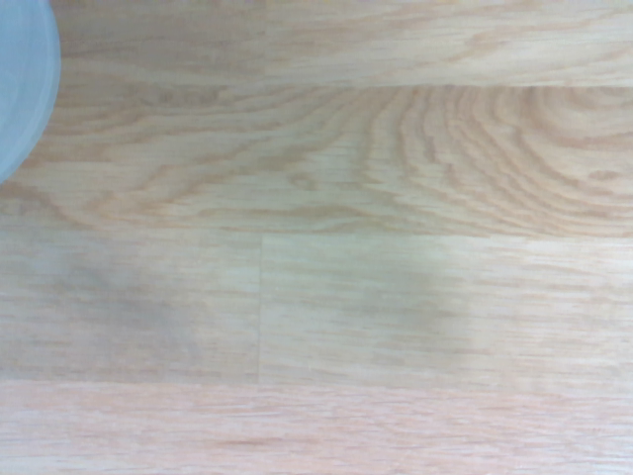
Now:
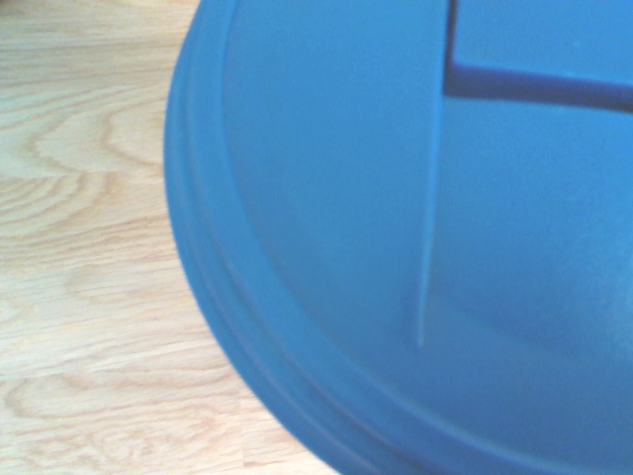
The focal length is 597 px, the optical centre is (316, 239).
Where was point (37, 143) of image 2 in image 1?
out of view
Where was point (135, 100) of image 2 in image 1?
out of view
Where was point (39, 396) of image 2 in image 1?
out of view
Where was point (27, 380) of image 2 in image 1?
out of view
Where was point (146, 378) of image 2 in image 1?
out of view
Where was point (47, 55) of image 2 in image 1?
out of view
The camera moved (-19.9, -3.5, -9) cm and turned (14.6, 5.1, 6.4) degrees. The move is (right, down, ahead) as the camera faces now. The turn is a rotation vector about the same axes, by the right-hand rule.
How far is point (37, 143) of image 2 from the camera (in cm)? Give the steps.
In image 1: out of view, so can't triangulate
Depth by eye ≈ 31.4 cm
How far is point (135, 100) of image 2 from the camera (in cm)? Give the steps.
In image 1: out of view, so can't triangulate
Depth by eye ≈ 32.5 cm
